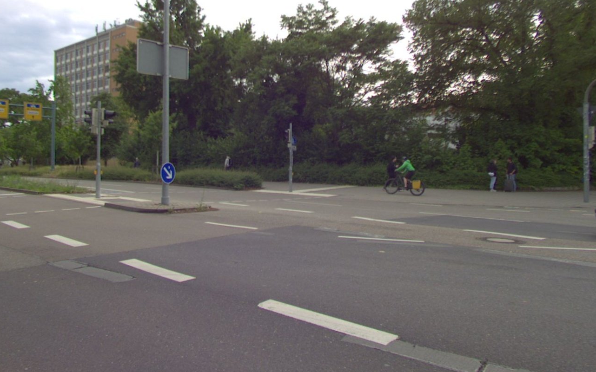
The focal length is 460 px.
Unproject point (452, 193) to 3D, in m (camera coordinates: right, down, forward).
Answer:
(7.64, 0.35, 24.05)

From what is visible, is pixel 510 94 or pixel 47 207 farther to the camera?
pixel 510 94

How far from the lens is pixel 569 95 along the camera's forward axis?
2963 cm

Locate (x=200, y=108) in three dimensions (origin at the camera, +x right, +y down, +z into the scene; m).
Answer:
(-10.12, -7.73, 46.65)

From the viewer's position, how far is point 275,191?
84.8 feet

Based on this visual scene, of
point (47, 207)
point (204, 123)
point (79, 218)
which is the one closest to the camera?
point (79, 218)

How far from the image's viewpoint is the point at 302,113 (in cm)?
3637

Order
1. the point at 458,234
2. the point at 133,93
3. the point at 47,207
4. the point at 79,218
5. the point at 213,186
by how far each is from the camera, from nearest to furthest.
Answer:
the point at 458,234 < the point at 79,218 < the point at 47,207 < the point at 213,186 < the point at 133,93

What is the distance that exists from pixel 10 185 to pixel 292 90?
19.5 metres

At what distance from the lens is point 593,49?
81.0 feet

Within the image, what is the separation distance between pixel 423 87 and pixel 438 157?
7.64 metres

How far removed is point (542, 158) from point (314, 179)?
1318 centimetres

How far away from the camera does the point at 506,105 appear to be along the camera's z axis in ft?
102

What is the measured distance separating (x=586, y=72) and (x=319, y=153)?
1541 centimetres

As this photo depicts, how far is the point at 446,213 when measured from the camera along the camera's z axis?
15.1 meters

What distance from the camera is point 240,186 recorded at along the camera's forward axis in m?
25.8

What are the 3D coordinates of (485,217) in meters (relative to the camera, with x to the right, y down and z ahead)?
(5.31, 0.84, 13.93)

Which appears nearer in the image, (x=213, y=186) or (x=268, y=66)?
(x=213, y=186)

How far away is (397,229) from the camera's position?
10.1 m

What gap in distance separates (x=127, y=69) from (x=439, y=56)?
28.4 m

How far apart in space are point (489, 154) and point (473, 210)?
43.5ft

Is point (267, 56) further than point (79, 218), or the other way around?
point (267, 56)

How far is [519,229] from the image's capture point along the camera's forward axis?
11072mm
